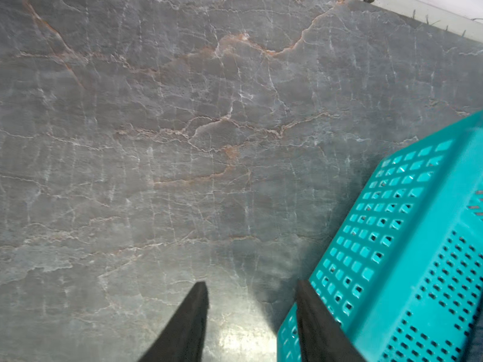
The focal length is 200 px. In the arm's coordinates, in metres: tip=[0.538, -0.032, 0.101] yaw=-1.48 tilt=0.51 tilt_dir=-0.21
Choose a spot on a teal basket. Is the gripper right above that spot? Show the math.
Teal basket: at (442, 210)
Spot straight below the gripper: (228, 242)
Gap right in the image ≈ 0.099 m
Gap up in the image ≈ 0.035 m
Image right, in the arm's axes = (cos(yaw), sin(yaw)) = (cos(-1.48), sin(-1.48)) = (0.091, -0.996)
Image up, in the arm's axes = (-sin(yaw), cos(yaw)) = (0.996, 0.091)
Move = gap right × image right + gap up × image up = 0.099 × (0.091, -0.996) + 0.035 × (0.996, 0.091) = (0.044, -0.095) m
Target = tip + move = (0.538, -0.032) + (0.044, -0.095) = (0.582, -0.127) m
Length of the move = √(0.044² + (-0.095)²) = 0.105 m
Lined up (within 0.02 m)? 0.105 ≥ 0.02, so no
